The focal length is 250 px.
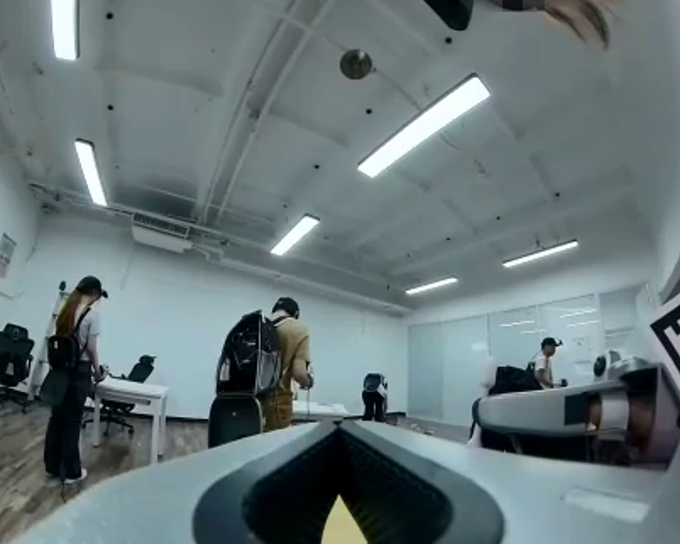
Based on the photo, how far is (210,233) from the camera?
382.7cm

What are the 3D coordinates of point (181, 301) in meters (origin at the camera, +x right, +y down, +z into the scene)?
(-2.623, 0.445, 3.785)

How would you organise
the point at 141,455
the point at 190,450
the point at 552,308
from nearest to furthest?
the point at 141,455
the point at 190,450
the point at 552,308

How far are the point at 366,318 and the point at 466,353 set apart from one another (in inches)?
93.29

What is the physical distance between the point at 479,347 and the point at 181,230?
5923 millimetres

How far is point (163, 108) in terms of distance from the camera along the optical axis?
212.4 centimetres

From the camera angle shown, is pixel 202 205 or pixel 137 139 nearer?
pixel 137 139

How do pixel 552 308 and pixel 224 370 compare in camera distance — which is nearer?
pixel 224 370

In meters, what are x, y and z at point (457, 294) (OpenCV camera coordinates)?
(2.712, 0.486, 5.613)

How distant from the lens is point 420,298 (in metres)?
6.42

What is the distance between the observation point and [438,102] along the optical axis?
1640mm

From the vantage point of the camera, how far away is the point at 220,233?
3621 millimetres

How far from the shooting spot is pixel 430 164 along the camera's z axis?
3116mm

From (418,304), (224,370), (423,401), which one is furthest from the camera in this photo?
(418,304)

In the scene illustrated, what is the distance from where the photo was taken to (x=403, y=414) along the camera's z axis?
5.67 metres

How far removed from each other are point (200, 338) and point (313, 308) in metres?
2.28

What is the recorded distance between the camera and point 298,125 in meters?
2.61

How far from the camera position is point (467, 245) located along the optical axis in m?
4.61

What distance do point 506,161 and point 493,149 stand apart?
1.046 feet

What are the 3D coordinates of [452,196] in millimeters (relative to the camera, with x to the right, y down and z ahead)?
(1679, -1150, 3666)

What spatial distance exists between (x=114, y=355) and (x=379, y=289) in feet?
17.88

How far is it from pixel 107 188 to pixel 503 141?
17.886ft

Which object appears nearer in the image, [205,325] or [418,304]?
[205,325]
